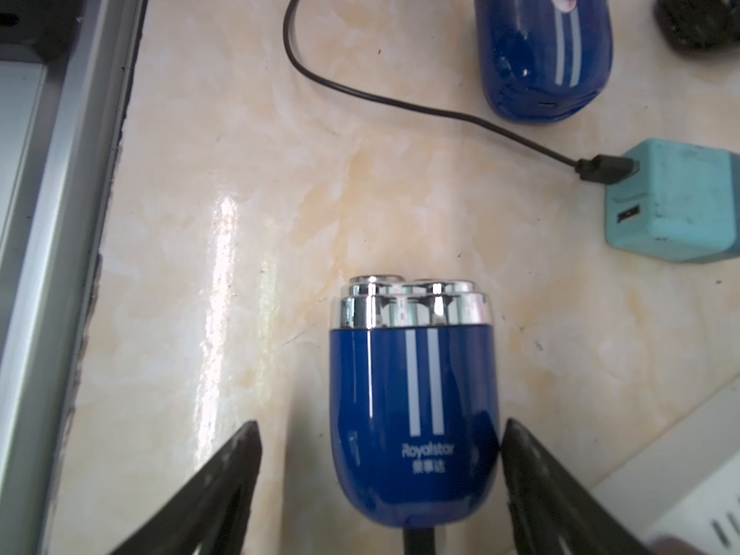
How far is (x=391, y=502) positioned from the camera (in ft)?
0.28

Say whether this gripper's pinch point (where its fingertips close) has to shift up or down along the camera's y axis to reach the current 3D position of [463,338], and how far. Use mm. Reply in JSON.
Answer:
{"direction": "up", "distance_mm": 31}

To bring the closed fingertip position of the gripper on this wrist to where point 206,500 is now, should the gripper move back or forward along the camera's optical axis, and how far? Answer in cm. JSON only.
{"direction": "back", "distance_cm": 2.3}

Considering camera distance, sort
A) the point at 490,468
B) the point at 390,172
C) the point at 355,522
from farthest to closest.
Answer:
the point at 390,172
the point at 355,522
the point at 490,468

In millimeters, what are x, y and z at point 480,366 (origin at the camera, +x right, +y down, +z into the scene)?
(33, 25, 93)

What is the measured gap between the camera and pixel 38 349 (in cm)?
11.9

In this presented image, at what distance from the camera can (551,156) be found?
0.14 meters

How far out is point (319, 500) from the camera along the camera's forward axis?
0.12m

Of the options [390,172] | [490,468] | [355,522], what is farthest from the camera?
[390,172]

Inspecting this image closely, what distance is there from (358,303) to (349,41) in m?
0.12

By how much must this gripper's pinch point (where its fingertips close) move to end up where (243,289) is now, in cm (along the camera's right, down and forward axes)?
(-5.4, -4.3, 2.9)

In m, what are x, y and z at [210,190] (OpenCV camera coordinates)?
(-0.067, -0.034, 0.131)

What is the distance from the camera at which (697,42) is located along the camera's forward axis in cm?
14.8

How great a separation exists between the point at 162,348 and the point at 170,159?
7.2 centimetres

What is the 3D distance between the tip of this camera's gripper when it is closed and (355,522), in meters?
0.04

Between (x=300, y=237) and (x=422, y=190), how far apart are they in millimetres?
56

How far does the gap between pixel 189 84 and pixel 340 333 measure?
0.13m

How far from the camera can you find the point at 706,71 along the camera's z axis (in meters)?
0.16

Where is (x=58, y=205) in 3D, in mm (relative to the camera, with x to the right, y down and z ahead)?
(-123, -27, 126)

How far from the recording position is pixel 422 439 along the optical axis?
0.279ft

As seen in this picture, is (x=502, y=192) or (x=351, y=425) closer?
(x=351, y=425)

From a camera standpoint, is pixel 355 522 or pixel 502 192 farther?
pixel 502 192

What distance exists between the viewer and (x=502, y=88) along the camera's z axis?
0.13 metres

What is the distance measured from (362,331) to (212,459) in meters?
0.05

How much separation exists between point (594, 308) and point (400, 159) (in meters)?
0.11

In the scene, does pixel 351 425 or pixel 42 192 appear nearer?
pixel 351 425

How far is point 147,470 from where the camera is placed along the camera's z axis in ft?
0.38
